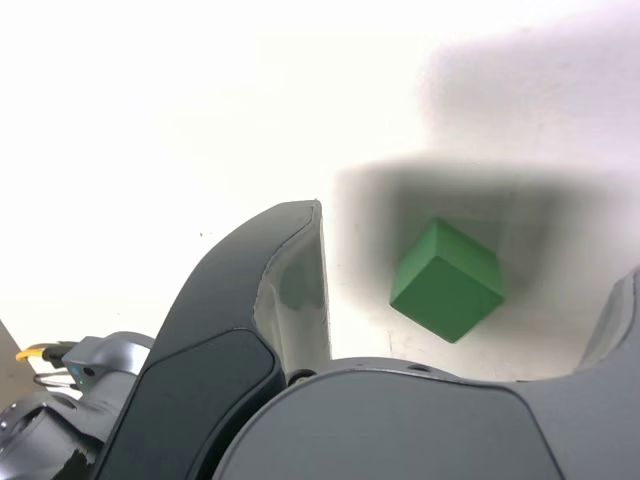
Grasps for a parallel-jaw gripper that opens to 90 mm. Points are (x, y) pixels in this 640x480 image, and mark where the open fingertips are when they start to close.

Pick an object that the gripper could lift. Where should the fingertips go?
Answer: [[369, 275], [526, 270]]

